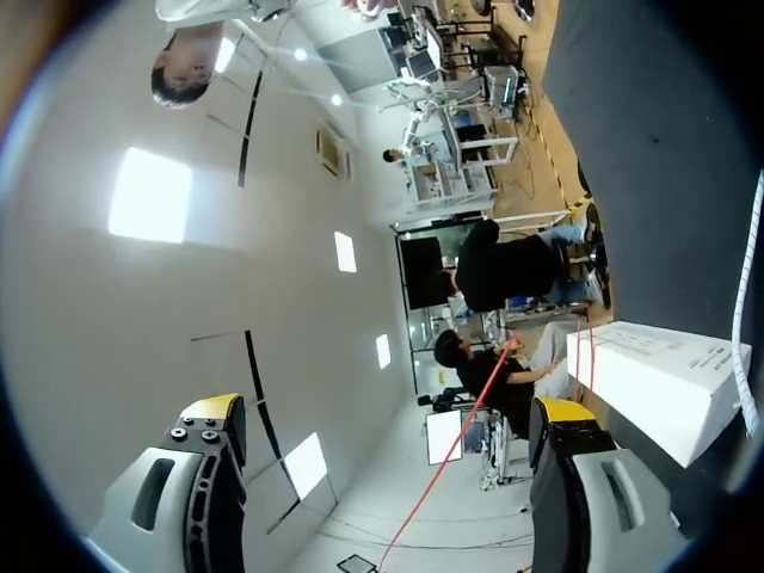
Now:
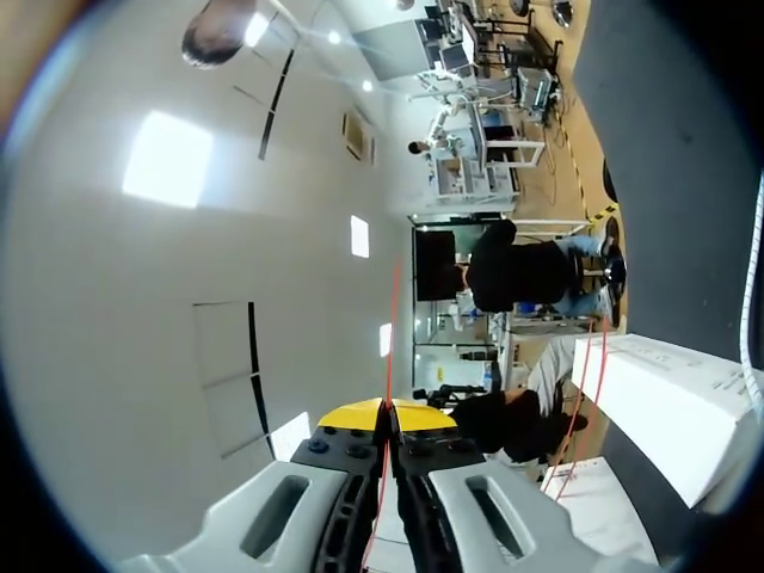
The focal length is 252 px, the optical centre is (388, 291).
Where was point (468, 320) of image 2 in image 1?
[462, 321]
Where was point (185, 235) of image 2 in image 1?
[175, 271]
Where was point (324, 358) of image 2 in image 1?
[325, 377]
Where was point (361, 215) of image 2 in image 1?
[344, 230]
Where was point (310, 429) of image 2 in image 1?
[320, 448]
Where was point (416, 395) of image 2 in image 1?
[420, 402]
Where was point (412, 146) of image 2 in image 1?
[386, 154]
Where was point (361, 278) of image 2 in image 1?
[351, 294]
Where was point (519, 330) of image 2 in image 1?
[514, 324]
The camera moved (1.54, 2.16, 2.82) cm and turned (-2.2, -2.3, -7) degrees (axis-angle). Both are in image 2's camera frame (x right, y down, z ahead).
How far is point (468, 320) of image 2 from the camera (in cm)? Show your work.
In image 1: (462, 321)
Lens distortion: small
With the camera's turn undone = (462, 321) rotated by (2.2, 2.3, 7) degrees = (469, 321)
Parallax in x = 469 − 468 = 1 px, too small to triangulate
Depth by eye ≈ 335.4 cm
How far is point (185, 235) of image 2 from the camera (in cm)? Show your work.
In image 1: (175, 271)
Lens distortion: too large to triangulate
Depth by eye ≈ 121.8 cm
